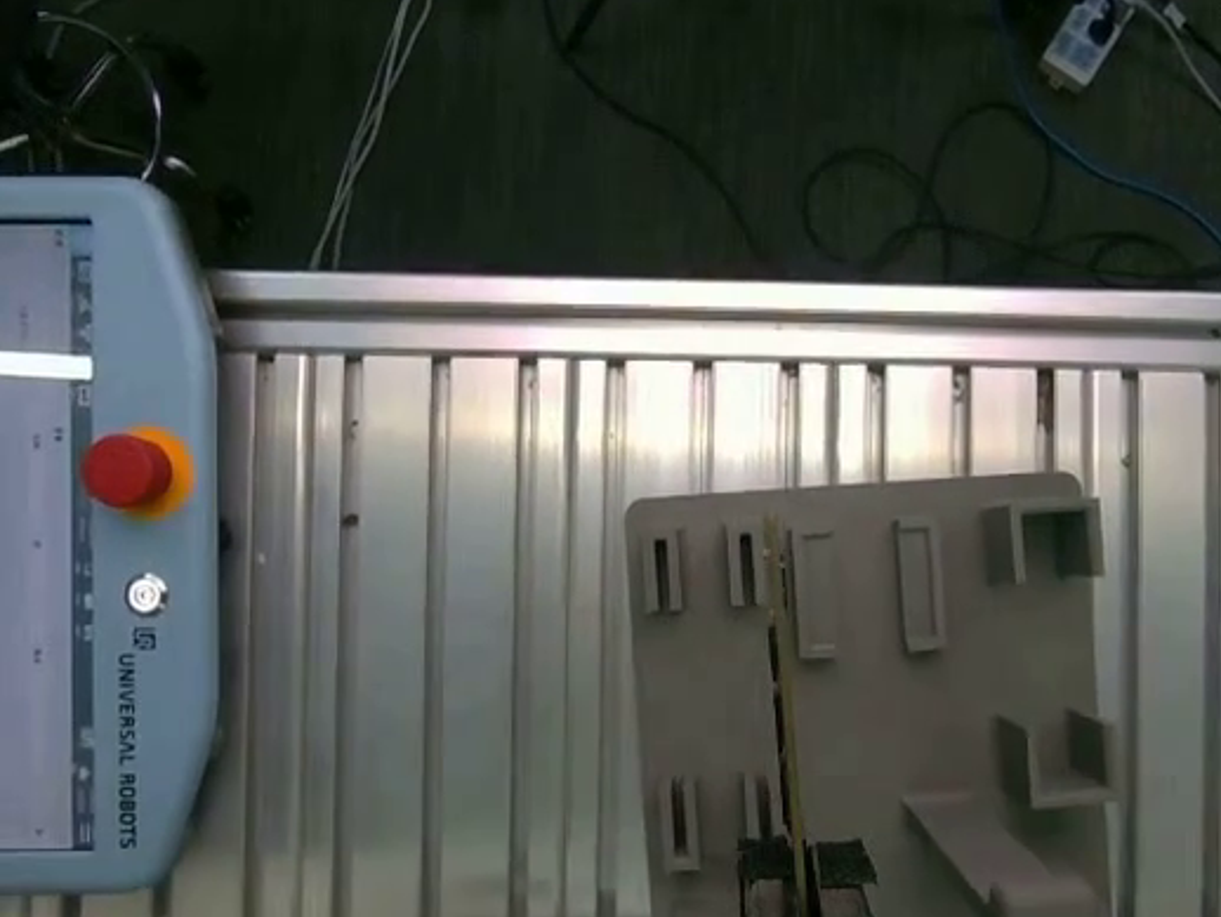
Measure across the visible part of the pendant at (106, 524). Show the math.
Actual size ≈ 29.3 cm
Edges: (106, 177), (106, 889)
Apparent size = 889 − 177 = 712 px
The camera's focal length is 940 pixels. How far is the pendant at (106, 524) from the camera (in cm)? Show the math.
Distance = focal length × actual size ÷ apparent size = 940 × 29.3 ÷ 712 = 38.7 cm
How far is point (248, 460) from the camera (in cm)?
42.1
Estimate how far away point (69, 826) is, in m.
0.381
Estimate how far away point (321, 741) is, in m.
0.417
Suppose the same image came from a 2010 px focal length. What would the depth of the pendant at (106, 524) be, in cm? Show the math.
Distance = focal length × actual size ÷ apparent size = 2010 × 29.3 ÷ 712 = 82.7 cm
